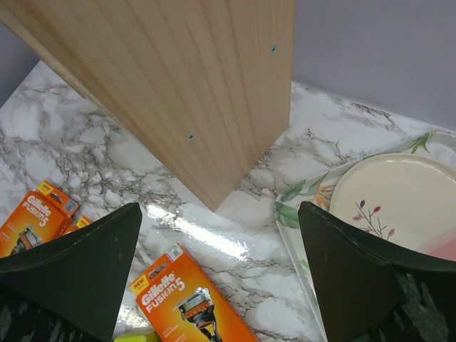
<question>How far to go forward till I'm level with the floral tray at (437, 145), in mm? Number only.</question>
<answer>225</answer>
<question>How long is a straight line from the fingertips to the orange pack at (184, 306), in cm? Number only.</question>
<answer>30.2</answer>
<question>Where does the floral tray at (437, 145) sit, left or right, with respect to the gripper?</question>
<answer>right</answer>
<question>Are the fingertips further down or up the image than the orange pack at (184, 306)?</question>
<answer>up</answer>
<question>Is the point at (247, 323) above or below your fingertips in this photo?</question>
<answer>below</answer>
